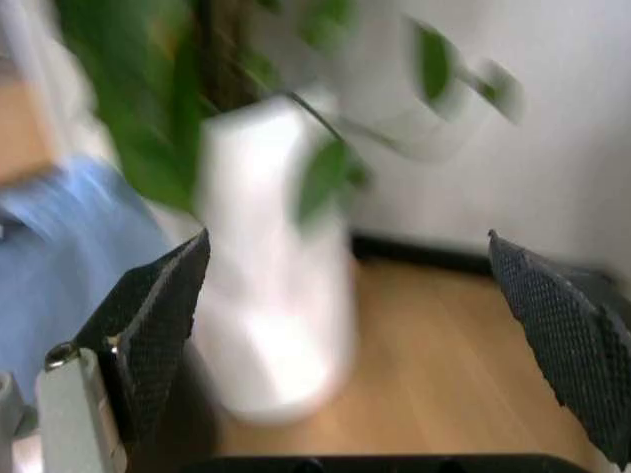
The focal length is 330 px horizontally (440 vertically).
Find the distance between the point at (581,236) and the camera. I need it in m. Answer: 0.647 m
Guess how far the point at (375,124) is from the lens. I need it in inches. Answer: 33.4 in
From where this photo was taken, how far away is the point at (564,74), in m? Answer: 0.590 m
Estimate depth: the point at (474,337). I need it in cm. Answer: 65.6 cm
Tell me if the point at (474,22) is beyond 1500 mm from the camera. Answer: nope
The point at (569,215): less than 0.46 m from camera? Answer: nope
